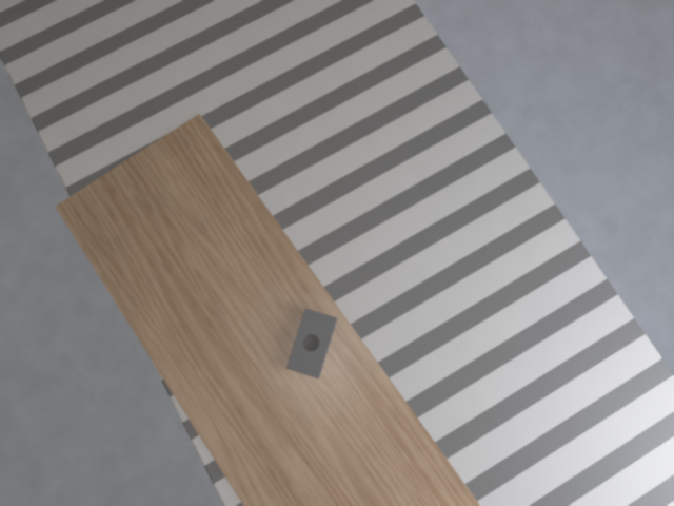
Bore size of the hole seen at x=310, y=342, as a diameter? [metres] 0.019
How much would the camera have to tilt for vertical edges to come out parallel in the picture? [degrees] 78
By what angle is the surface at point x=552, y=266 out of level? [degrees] 0
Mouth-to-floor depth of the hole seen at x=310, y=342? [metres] 0.006
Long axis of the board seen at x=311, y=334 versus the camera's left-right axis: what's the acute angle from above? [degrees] 73
